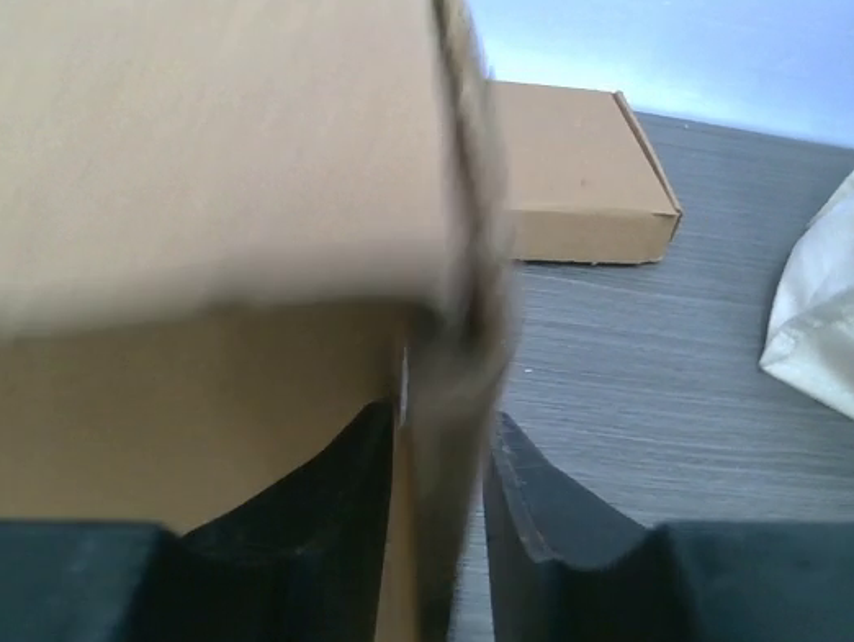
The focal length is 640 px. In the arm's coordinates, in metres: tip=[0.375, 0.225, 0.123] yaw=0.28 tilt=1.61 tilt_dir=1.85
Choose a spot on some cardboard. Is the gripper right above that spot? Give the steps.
Cardboard: at (591, 192)
Spot straight below the gripper: (402, 599)
Error right in the picture ~ 0.090 m
Error up in the picture ~ 0.208 m
Picture right, in the arm's axes = (cos(yaw), sin(yaw)) = (cos(0.28), sin(0.28)) = (0.961, 0.276)
Picture up, in the arm's axes = (-sin(yaw), cos(yaw)) = (-0.276, 0.961)
Move = error right * picture right + error up * picture up = 0.090 * (0.961, 0.276) + 0.208 * (-0.276, 0.961) = (0.029, 0.225) m
New position = tip + move = (0.375, 0.225) + (0.029, 0.225) = (0.404, 0.450) m
Distance to move = sqrt(0.029**2 + 0.225**2) = 0.227 m
Lined up (within 0.02 m)? 0.227 >= 0.02, so no
